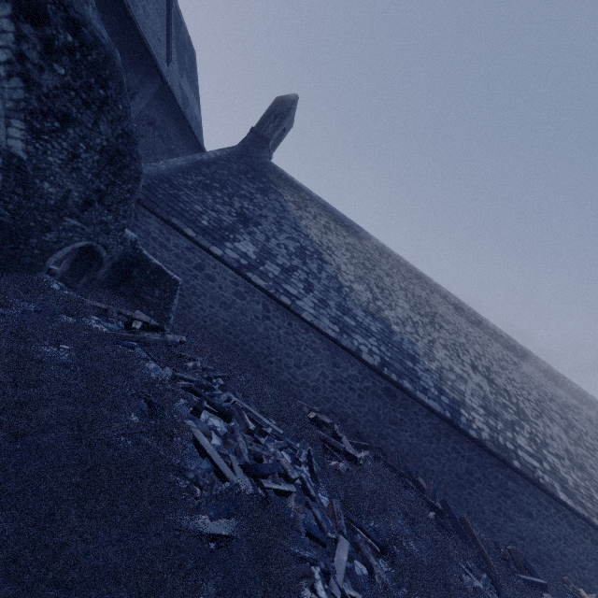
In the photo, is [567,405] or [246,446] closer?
[246,446]

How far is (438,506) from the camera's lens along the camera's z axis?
9352 millimetres

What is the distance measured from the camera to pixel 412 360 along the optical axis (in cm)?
1212

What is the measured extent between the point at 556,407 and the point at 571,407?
173cm

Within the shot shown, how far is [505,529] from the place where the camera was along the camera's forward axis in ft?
36.6

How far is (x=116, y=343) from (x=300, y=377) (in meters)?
6.38

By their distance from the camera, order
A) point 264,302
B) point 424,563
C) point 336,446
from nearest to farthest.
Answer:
point 424,563, point 336,446, point 264,302

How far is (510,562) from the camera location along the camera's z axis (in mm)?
9453

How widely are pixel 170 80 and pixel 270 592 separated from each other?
16.4 m

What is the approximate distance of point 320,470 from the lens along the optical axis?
282 inches

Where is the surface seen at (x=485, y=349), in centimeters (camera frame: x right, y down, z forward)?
(986, 269, 1581)

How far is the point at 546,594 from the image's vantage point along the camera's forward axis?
8.71m

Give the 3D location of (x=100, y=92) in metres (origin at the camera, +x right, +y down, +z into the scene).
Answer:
(-3.23, -3.35, 4.87)

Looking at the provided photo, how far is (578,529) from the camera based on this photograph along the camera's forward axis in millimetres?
11289

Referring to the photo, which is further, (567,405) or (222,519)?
(567,405)

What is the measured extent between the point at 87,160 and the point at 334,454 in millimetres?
8267

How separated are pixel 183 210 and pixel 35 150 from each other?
6.83m

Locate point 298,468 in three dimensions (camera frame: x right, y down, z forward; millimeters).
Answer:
(-10, 3693, 6512)

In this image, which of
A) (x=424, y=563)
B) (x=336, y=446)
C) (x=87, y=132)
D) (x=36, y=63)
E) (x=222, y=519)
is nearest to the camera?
(x=222, y=519)

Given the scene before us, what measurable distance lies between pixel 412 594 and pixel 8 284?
8.34 meters

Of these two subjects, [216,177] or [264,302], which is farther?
[216,177]

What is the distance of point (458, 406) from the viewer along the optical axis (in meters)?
11.6

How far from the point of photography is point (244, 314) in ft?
35.7
